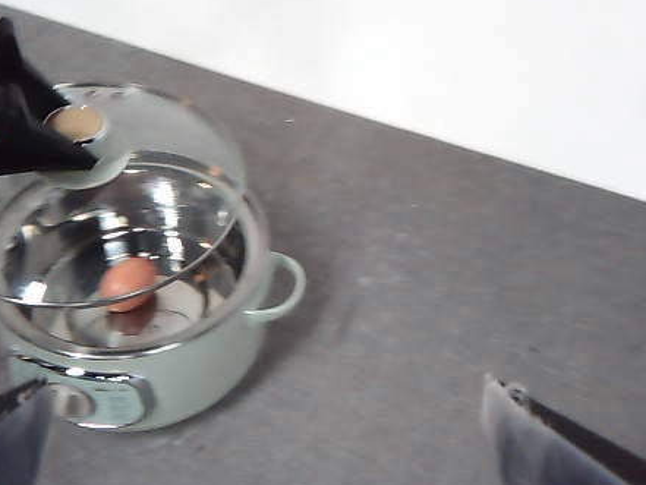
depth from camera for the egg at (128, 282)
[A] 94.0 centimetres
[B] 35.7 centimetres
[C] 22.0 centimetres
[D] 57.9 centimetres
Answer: [D]
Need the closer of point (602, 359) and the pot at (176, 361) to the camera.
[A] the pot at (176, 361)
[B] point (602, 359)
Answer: [A]
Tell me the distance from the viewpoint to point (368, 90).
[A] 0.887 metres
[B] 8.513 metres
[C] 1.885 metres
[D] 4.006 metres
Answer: [A]
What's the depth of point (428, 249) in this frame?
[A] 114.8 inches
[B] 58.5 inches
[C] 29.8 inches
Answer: [C]
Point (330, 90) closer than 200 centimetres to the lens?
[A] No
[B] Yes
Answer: [B]
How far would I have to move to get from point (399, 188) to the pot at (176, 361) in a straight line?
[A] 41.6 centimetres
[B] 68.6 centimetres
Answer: [A]
